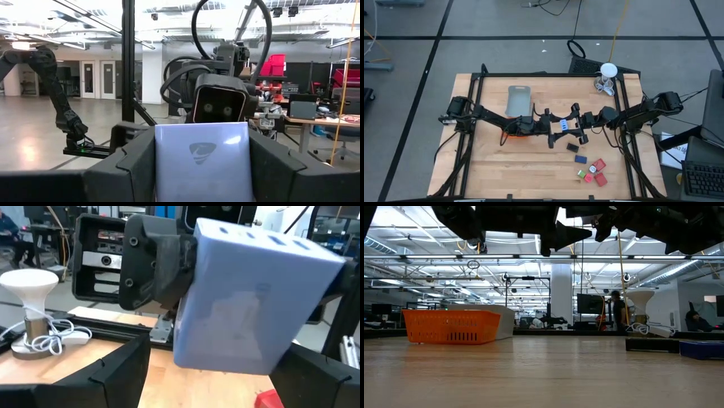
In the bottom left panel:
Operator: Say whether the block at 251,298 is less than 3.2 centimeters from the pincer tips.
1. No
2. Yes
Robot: 1. No
